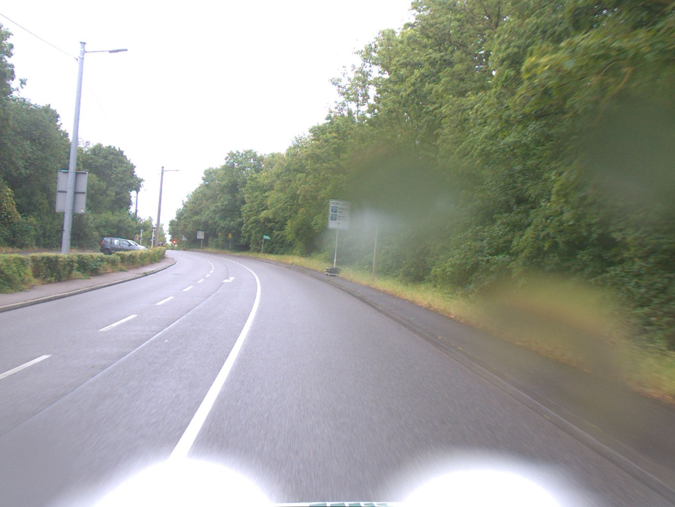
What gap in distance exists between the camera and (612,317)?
1423 cm

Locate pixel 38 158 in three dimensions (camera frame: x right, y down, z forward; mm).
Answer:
(-30302, -9137, 68534)

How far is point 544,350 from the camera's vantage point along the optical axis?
1040 centimetres

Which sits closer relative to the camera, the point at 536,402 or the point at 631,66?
the point at 536,402

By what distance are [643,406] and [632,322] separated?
715 cm

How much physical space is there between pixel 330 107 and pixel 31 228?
30331 millimetres

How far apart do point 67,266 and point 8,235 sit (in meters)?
40.1

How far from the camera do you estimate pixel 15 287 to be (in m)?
19.8

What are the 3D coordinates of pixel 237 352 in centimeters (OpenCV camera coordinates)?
(-151, 142, 1023)

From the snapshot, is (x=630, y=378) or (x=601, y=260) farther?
(x=601, y=260)

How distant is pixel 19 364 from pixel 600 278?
10431mm

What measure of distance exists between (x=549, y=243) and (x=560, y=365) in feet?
26.1

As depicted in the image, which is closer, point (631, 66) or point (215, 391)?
point (215, 391)

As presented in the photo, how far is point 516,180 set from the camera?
2083cm

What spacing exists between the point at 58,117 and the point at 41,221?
12665mm

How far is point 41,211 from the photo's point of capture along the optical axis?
230 feet

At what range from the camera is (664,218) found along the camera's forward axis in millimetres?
13173

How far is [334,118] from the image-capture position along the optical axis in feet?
198

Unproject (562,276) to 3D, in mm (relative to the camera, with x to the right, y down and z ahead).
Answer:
(5606, 557, 17008)

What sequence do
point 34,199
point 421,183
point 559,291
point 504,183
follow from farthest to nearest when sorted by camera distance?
point 34,199 > point 421,183 > point 504,183 > point 559,291

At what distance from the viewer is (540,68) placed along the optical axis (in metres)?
8.94

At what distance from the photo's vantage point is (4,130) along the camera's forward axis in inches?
2047

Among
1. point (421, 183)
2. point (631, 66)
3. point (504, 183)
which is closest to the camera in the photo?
point (631, 66)
